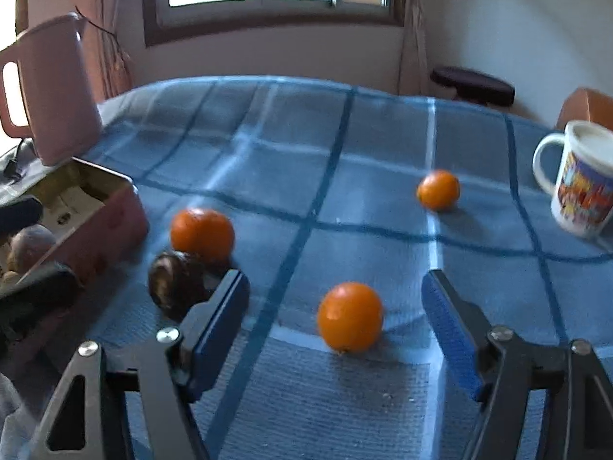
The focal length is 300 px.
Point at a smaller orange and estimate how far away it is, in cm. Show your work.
Position in the image: (438, 189)
Endpoints: (427, 209), (451, 172)
Apparent span = sqrt((451 - 427)**2 + (209 - 172)**2) = 44 px
Actual span ~ 4.0 cm
Distance = focal length * actual span / apparent span = 300 * 4.0 / 44 = 27.3 cm
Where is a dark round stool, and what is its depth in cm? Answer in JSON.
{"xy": [473, 87], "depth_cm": 170.7}
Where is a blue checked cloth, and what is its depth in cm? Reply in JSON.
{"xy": [367, 399], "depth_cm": 12.7}
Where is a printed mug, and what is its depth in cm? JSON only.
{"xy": [585, 180], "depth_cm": 20.3}
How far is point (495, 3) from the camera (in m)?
1.687
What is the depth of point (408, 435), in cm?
10.8
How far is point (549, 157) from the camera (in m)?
0.276
